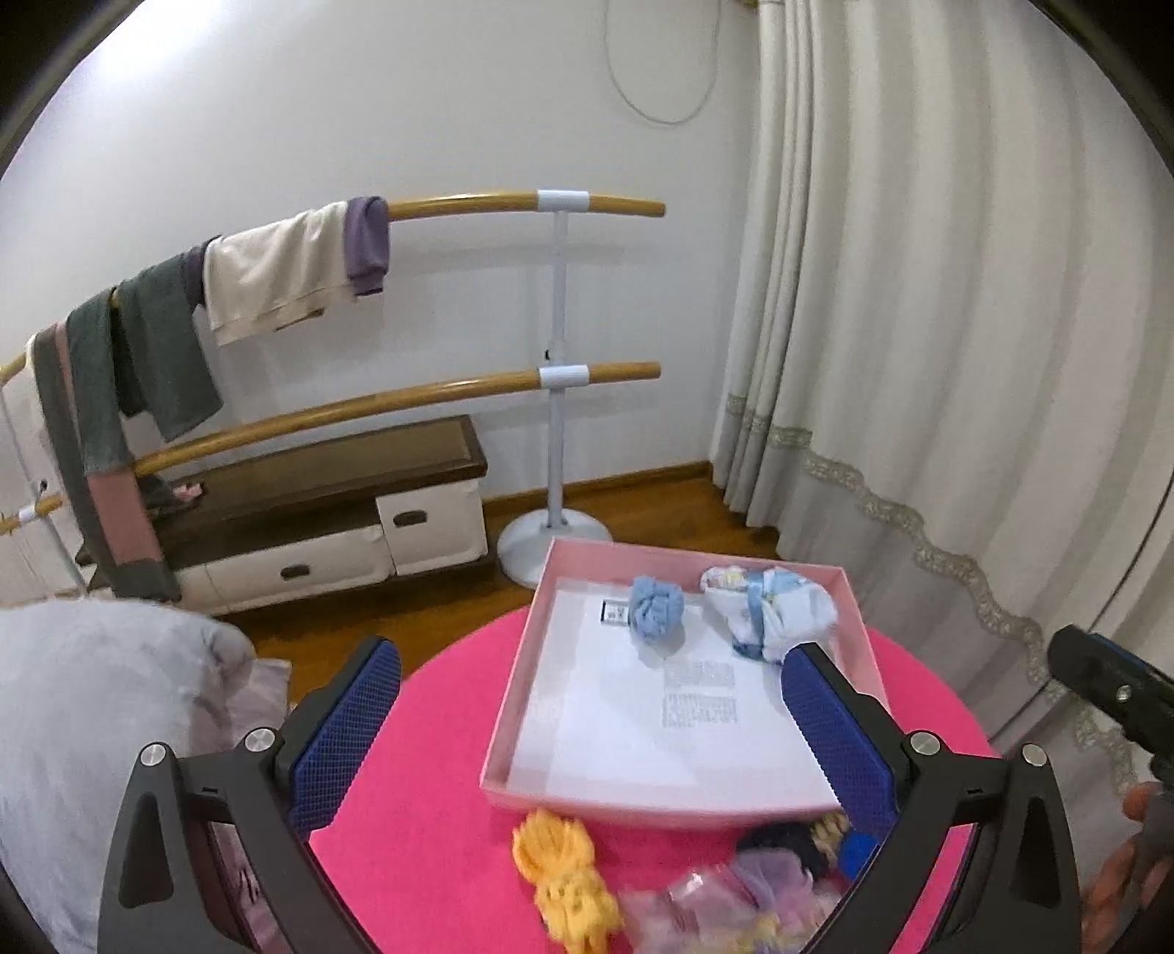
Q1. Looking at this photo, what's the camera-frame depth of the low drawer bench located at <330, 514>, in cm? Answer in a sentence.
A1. From the lens, the low drawer bench located at <330, 514> is about 113.8 centimeters away.

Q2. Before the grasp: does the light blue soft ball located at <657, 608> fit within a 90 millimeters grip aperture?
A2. Yes.

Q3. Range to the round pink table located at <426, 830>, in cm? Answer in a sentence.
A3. The estimated depth of the round pink table located at <426, 830> from the camera is 22.1 centimeters.

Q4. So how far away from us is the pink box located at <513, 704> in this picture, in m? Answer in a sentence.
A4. The pink box located at <513, 704> lies at roughly 0.278 meters from the camera.

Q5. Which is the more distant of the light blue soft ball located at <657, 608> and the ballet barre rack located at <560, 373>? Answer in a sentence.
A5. For the light blue soft ball located at <657, 608> versus the ballet barre rack located at <560, 373>, the deeper object is the ballet barre rack.

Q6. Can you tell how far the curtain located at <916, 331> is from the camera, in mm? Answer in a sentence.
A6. The range from the camera to the curtain located at <916, 331> is 850 millimeters.

